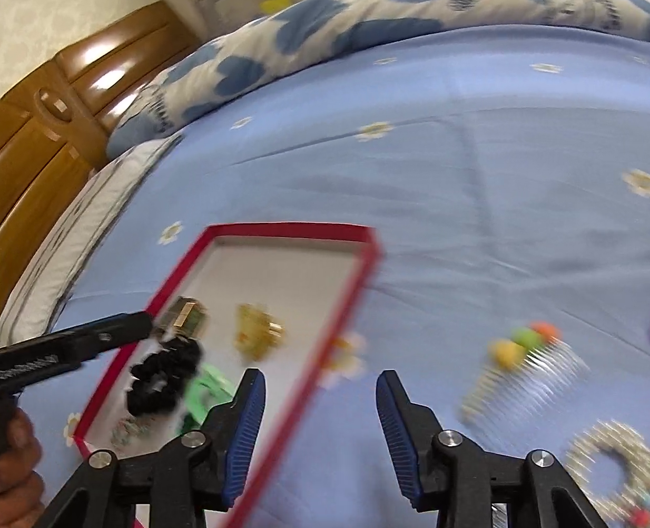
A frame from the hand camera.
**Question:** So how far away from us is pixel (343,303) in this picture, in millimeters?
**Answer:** approx. 216 millimeters

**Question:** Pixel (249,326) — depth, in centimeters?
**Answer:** approx. 23.3 centimeters

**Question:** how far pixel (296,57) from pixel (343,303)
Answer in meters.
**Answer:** approx. 0.737 meters

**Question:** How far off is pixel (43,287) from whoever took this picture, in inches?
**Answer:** approx. 18.5 inches

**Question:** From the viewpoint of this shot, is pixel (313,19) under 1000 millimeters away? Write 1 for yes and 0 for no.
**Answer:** 1

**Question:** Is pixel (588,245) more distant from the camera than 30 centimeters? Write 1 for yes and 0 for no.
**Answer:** 0

